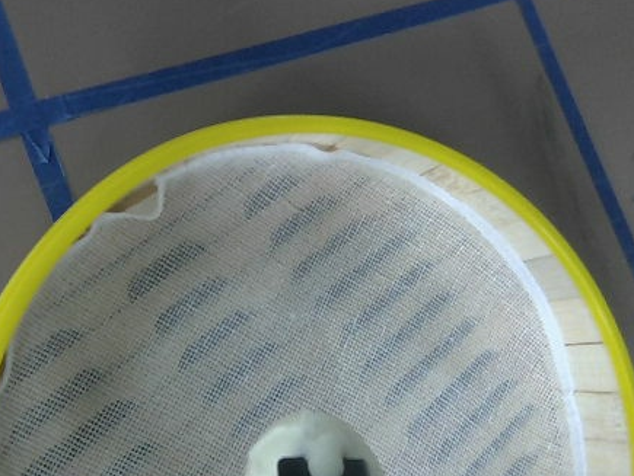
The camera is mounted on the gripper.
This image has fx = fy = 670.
Operator: Nearer to camera: pixel [593, 137], or pixel [407, 278]? Answer in JSON.
Robot: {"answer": "pixel [407, 278]"}
Operator: Along the viewing direction, how far away is pixel [308, 433], in metres? Answer in JSON.
Robot: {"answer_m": 0.154}
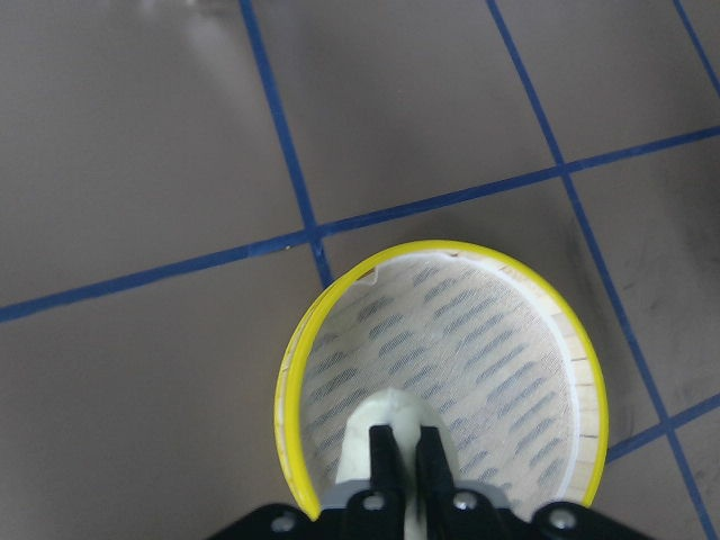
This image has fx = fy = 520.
Operator: Nearer to camera: pixel [212, 249], or pixel [311, 29]? Answer in JSON.
Robot: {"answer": "pixel [212, 249]"}
Operator: Along the viewing direction, how far away is pixel [673, 19], in metres? Answer in JSON.
Robot: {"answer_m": 0.564}
